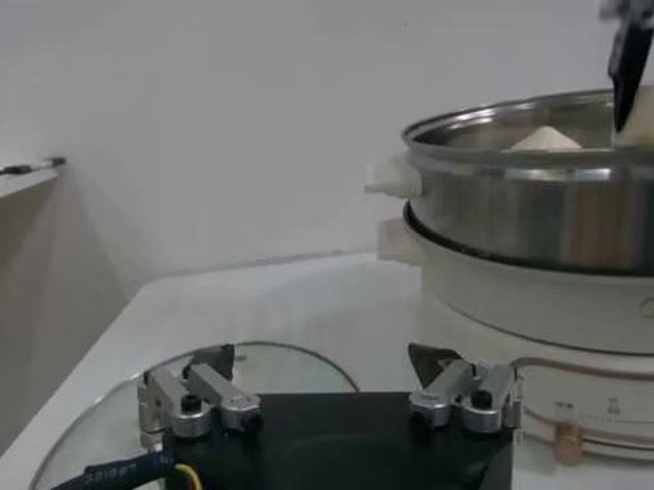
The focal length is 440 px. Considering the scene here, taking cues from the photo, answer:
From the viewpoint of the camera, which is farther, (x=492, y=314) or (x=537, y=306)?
(x=492, y=314)

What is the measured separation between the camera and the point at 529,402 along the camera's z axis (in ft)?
1.029

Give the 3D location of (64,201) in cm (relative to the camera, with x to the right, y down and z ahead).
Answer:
(-42.9, -7.1, 68.7)

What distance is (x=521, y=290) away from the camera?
11.41 inches

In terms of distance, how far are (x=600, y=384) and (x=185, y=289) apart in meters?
0.545

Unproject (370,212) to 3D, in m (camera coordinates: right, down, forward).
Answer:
(0.068, -0.051, 0.701)

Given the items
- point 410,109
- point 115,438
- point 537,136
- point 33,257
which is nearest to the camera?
point 115,438

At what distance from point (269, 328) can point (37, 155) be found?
1.555 feet

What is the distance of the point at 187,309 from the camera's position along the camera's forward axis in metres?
0.607

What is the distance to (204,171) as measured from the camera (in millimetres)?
674

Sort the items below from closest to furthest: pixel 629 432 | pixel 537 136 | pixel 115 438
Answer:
pixel 629 432
pixel 115 438
pixel 537 136

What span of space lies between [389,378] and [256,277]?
12.37 inches

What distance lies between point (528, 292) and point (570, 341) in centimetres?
4.0

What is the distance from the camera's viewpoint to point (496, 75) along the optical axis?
0.626 m

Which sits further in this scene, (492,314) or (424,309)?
(424,309)

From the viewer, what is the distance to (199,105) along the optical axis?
641mm

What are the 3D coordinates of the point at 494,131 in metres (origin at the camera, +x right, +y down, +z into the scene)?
(0.172, -0.117, 0.461)

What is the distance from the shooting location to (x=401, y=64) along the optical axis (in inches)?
24.53

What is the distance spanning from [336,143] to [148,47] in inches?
11.94

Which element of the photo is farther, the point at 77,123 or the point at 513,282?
the point at 77,123

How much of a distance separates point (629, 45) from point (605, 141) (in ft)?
0.699

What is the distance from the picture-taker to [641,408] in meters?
0.280

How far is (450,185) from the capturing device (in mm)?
307
